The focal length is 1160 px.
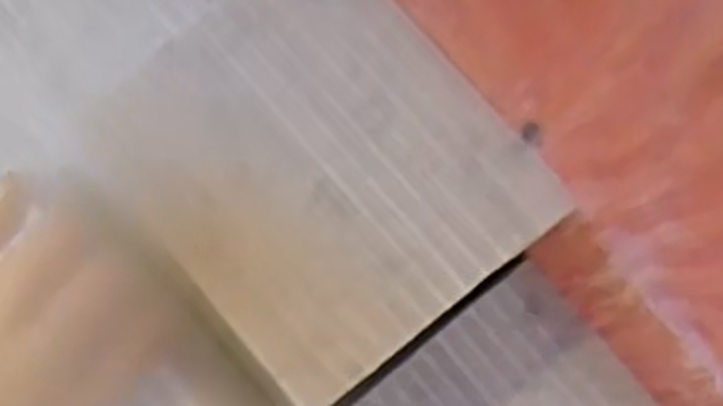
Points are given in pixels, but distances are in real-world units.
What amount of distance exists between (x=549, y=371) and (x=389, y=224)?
0.125 meters

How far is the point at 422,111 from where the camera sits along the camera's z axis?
455 millimetres

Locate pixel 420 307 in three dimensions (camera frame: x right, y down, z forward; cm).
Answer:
(2.3, 4.0, 44.5)

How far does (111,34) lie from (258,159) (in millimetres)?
136

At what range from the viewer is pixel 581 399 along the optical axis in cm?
52.4

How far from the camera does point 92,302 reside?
0.427 m

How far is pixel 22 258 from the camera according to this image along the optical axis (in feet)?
1.351

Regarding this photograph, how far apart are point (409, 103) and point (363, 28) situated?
3.6 cm

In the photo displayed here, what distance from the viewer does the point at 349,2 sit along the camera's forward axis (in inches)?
18.27

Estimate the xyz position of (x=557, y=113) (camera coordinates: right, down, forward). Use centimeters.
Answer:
(7.1, -3.2, 42.2)

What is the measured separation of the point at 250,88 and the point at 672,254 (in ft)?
0.562

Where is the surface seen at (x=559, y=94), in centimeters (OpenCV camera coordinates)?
(7.0, -3.8, 41.2)

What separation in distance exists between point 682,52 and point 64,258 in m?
0.229

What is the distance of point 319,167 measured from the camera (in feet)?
1.483

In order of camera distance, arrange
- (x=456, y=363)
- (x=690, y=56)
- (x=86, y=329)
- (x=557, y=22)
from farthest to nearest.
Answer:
(x=456, y=363) → (x=86, y=329) → (x=557, y=22) → (x=690, y=56)

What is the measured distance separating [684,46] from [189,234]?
0.201 metres

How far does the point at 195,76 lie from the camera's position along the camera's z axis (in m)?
0.454

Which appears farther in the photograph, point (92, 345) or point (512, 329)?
point (512, 329)

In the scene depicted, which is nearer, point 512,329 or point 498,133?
point 498,133

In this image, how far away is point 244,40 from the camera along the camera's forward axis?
0.459 meters

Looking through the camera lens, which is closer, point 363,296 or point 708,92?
point 708,92

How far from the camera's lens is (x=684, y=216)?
0.395 meters

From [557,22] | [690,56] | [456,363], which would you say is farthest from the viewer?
[456,363]
